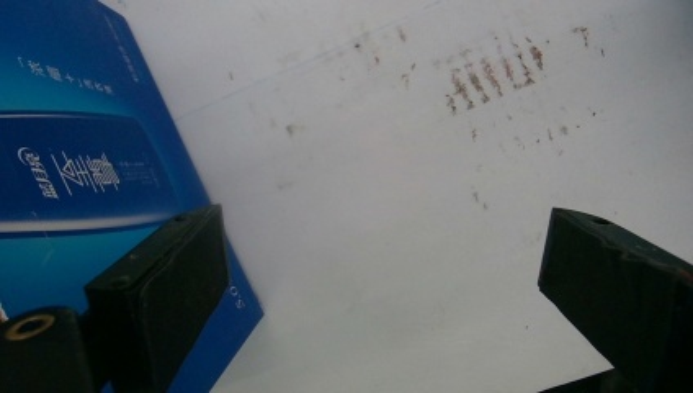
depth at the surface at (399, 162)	0.259 m
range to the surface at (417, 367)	0.276 m
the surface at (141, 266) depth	0.067 m
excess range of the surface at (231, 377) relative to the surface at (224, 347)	0.076 m
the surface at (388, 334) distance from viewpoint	0.274 m
